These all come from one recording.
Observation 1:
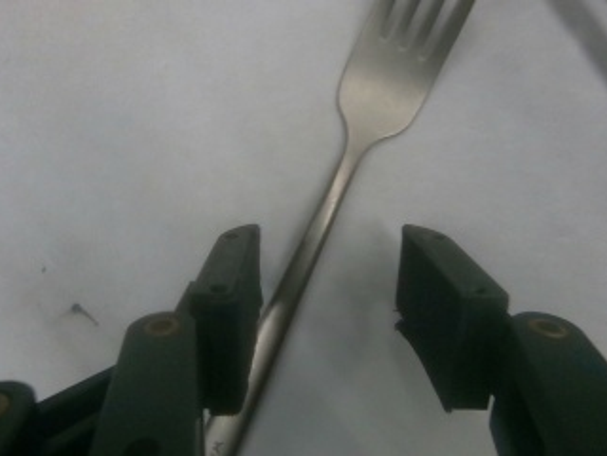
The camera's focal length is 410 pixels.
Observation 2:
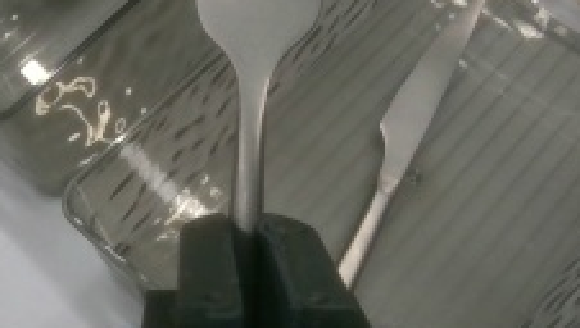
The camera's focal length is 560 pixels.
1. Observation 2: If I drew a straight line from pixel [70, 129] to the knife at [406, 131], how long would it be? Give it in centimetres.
~16.0 cm.
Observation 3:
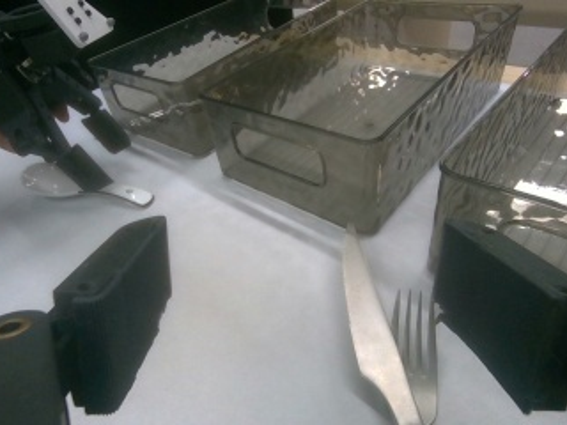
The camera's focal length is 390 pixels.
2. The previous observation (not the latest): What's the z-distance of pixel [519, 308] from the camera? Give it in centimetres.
~25.5 cm.
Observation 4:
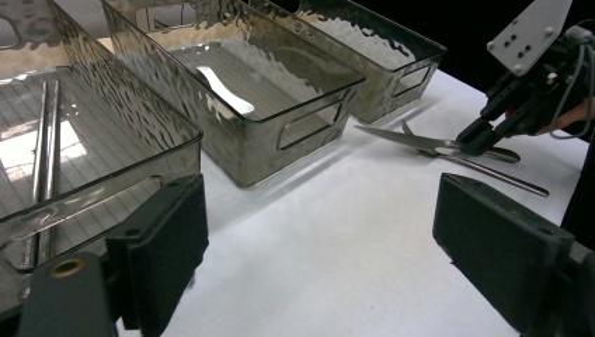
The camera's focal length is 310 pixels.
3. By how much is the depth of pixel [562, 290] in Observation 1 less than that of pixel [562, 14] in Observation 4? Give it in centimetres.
13.7 cm.
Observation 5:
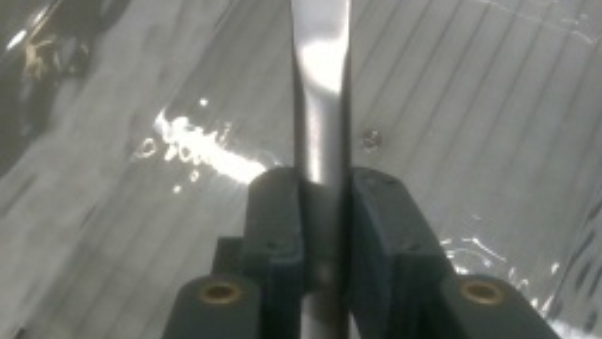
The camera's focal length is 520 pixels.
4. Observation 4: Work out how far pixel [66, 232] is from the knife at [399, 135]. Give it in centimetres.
~32.9 cm.
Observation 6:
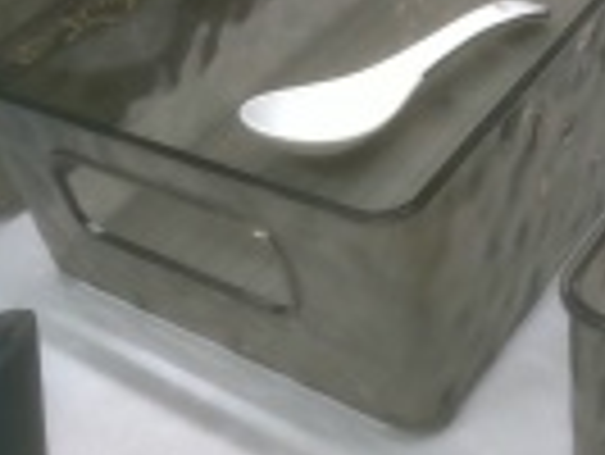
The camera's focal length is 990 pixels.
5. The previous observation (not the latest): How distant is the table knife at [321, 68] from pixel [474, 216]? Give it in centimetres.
~11.2 cm.
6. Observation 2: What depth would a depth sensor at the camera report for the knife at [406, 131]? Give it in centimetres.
~28.8 cm.
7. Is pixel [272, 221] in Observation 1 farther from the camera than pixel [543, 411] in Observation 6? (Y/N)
N.
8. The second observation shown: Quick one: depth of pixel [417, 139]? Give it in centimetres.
~28.6 cm.
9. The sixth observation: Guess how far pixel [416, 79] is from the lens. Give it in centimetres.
~34.9 cm.
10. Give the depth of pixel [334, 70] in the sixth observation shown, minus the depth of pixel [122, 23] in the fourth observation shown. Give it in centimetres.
8.0 cm.
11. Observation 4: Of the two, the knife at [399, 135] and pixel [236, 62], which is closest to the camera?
The knife at [399, 135].
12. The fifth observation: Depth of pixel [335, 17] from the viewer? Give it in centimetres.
~8.7 cm.
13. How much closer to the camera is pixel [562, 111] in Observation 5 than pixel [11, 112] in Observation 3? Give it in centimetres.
6.6 cm.
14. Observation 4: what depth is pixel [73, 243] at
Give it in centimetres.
~20.8 cm.
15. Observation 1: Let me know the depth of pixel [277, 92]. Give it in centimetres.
~11.6 cm.
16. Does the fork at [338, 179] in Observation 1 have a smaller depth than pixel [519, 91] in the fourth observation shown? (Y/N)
Y.
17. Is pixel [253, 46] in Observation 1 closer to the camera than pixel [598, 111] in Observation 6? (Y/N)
Y.
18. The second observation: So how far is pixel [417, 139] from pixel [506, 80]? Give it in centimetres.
~6.0 cm.
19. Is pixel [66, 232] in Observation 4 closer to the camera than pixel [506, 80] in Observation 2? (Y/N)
Y.
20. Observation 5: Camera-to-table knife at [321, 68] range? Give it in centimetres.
~8.7 cm.
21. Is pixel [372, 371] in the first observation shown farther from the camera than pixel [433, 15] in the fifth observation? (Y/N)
N.
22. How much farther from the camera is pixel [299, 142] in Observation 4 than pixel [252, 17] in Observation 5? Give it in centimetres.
8.3 cm.
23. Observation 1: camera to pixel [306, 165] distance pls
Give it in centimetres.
~11.8 cm.
